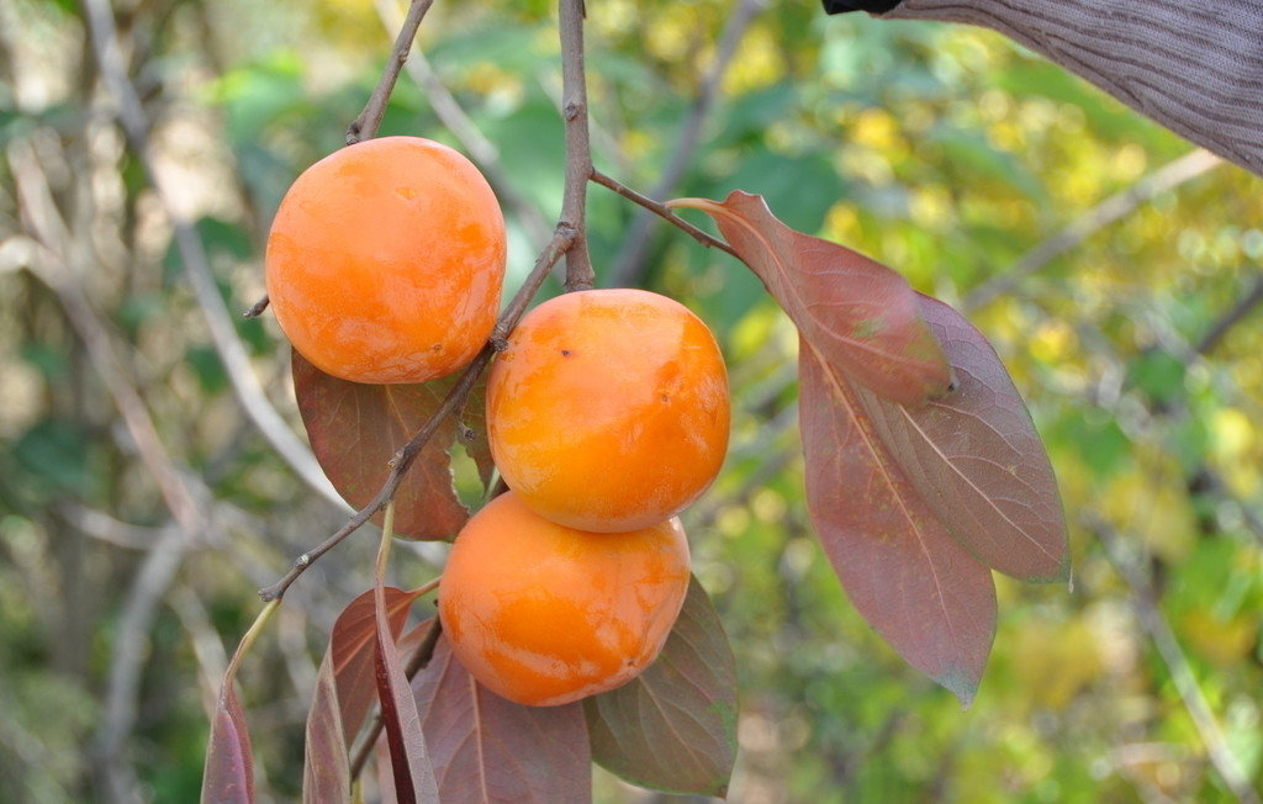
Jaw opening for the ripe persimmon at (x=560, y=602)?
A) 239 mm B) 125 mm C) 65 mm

C) 65 mm

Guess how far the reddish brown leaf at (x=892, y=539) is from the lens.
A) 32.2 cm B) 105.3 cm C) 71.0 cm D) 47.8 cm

D) 47.8 cm

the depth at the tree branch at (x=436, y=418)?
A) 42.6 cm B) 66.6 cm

A) 42.6 cm

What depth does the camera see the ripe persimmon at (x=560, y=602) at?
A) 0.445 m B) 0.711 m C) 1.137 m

A) 0.445 m

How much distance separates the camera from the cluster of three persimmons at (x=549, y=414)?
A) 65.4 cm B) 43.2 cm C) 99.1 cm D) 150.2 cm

B) 43.2 cm

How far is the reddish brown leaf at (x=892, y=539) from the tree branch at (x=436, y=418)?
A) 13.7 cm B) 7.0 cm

A) 13.7 cm

